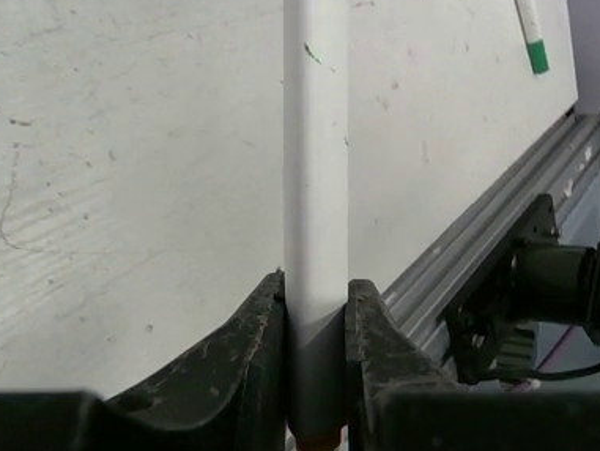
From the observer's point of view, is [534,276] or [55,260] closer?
[55,260]

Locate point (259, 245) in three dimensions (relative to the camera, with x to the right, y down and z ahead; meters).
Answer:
(-0.018, 0.009, 0.282)

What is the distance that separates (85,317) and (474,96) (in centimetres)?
32.3

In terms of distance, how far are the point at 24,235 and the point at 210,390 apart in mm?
144

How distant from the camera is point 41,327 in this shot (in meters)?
0.208

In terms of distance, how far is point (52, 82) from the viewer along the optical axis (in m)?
0.208

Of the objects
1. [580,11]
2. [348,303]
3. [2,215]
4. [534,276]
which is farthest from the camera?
[580,11]

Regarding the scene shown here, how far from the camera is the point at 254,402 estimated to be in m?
0.082

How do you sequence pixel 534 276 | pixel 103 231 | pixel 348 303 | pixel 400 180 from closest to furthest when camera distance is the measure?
pixel 348 303
pixel 103 231
pixel 400 180
pixel 534 276

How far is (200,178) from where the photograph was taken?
0.255 meters

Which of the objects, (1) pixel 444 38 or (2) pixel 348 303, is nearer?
(2) pixel 348 303

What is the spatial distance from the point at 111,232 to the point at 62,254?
20mm

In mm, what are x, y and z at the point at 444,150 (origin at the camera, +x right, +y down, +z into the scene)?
(97, -50, 407)

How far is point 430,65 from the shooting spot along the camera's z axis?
1.280 feet

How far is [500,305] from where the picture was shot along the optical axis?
466mm

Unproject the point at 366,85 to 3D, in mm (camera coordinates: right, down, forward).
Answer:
(37, -77, 338)

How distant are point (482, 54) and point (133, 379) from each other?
0.341 m

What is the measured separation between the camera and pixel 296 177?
0.121 meters

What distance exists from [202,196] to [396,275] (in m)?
0.155

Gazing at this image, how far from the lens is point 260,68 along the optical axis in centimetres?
27.8

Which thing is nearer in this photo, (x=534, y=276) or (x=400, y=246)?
(x=400, y=246)

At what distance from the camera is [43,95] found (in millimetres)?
206

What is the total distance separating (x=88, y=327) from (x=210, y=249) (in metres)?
0.060
